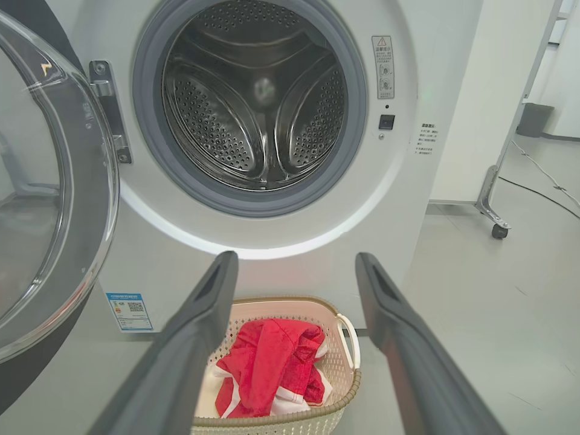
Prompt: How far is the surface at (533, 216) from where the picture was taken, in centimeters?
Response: 131 cm.

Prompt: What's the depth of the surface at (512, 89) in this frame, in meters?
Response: 1.00 m.

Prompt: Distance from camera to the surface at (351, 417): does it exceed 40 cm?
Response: Yes.

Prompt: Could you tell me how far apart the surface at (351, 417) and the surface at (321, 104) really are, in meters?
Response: 0.70 m.

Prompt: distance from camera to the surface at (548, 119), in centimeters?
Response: 264 cm.

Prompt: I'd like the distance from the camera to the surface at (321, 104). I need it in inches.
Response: 30 in.

